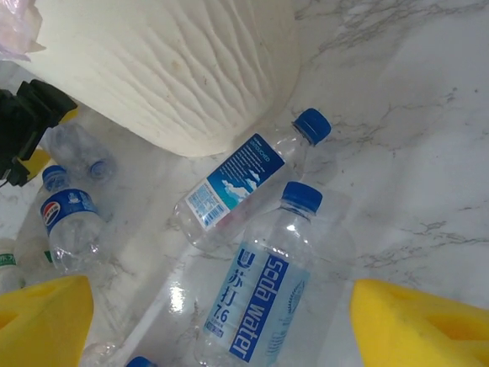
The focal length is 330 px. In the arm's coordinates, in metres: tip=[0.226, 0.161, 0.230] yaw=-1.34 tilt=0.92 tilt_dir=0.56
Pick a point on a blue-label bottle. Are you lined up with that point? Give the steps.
Blue-label bottle: pixel (241, 178)
Where the gripper would land, going straight down: (326, 309)
Offset right in the picture ≈ -0.051 m
Offset up in the picture ≈ 0.103 m
Picture right, in the arm's axes = (cos(yaw), sin(yaw)) = (cos(-1.34), sin(-1.34)) = (0.229, -0.973)
Picture up, in the arm's axes = (-sin(yaw), cos(yaw)) = (0.973, 0.229)
Move = offset right × picture right + offset up × picture up = -0.051 × (0.229, -0.973) + 0.103 × (0.973, 0.229) = (0.089, 0.073) m
Target = tip + move = (0.226, 0.161) + (0.089, 0.073) = (0.315, 0.234) m
Distance to move = √(0.089² + 0.073²) = 0.115 m
Lined up (within 0.02 m)? 0.115 ≥ 0.02, so no
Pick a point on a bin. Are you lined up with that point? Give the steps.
Bin: pixel (178, 47)
Where the gripper would land, going straight down: (326, 309)
Offset right in the picture ≈ -0.051 m
Offset up in the picture ≈ 0.153 m
Picture right, in the arm's axes = (cos(yaw), sin(yaw)) = (cos(-1.34), sin(-1.34)) = (0.229, -0.973)
Picture up, in the arm's axes = (-sin(yaw), cos(yaw)) = (0.973, 0.229)
Move = offset right × picture right + offset up × picture up = -0.051 × (0.229, -0.973) + 0.153 × (0.973, 0.229) = (0.137, 0.085) m
Target = tip + move = (0.226, 0.161) + (0.137, 0.085) = (0.363, 0.246) m
Distance to move = √(0.137² + 0.085²) = 0.161 m
Lined up (within 0.02 m)? 0.161 ≥ 0.02, so no
